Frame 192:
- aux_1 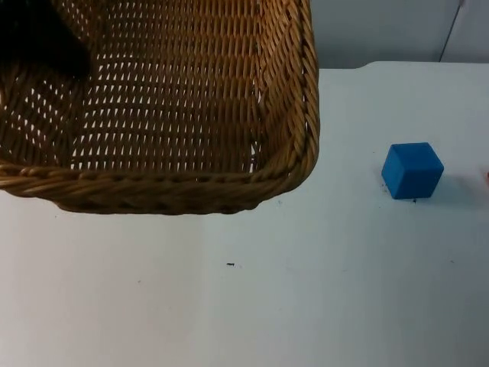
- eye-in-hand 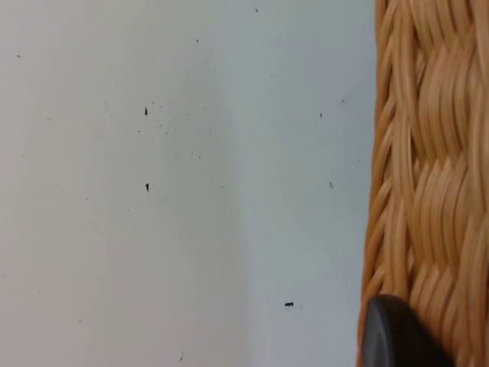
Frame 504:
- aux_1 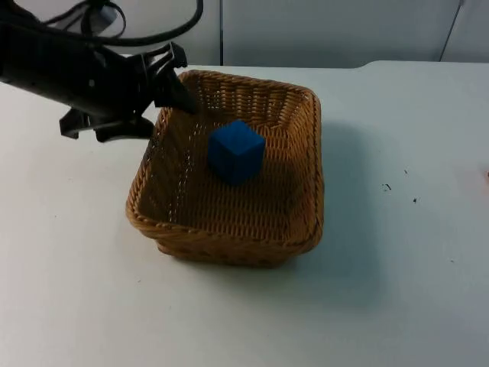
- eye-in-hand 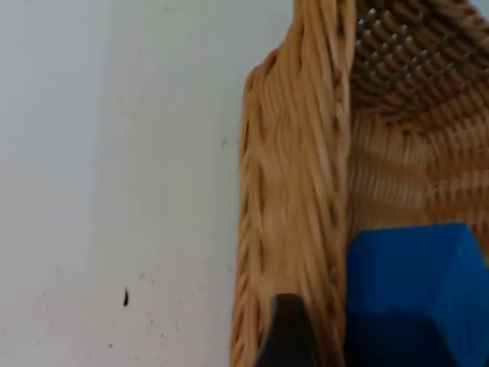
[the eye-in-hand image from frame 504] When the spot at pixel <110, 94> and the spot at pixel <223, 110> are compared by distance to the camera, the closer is the spot at pixel <110, 94>.
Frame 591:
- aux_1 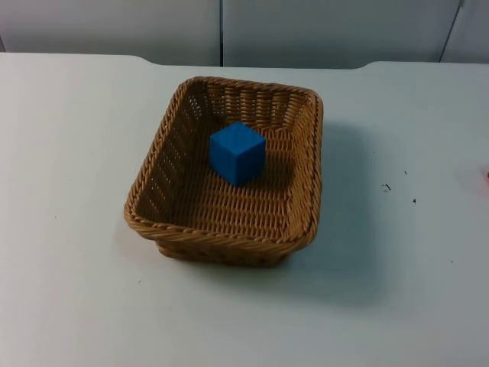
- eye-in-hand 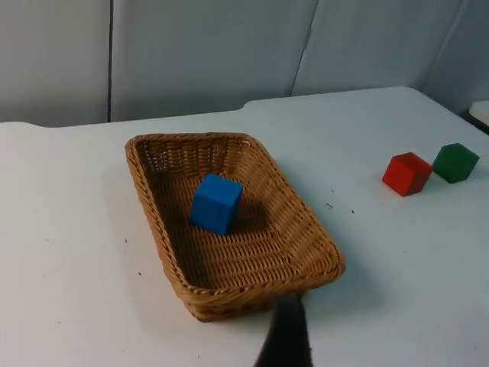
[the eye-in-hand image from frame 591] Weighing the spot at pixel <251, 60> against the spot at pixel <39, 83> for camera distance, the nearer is the spot at pixel <39, 83>.
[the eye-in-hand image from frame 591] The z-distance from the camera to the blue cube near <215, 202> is 56 cm.
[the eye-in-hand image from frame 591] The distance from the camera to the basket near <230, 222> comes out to 58 cm.
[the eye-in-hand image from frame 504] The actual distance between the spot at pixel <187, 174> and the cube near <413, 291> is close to 10 cm.
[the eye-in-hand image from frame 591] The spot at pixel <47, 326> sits 46 cm from the camera.
